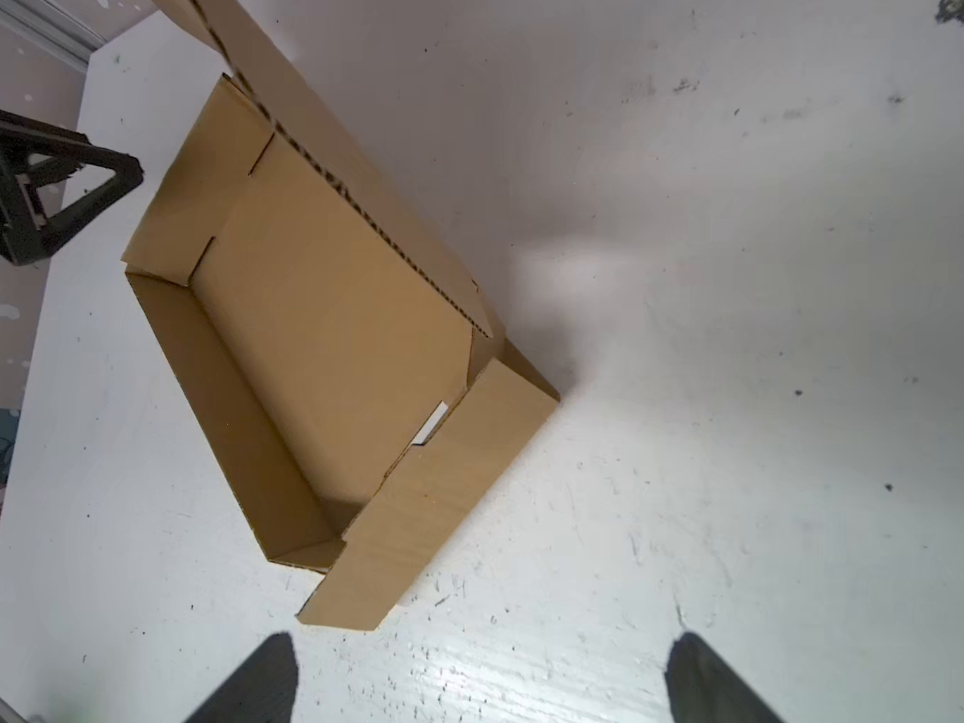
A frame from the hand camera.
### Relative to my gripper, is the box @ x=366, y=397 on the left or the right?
Left

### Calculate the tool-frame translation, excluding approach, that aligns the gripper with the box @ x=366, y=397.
Left by 7.5 cm, then down by 5.1 cm

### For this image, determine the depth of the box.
29.9 cm

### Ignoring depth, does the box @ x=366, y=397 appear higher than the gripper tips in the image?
Yes

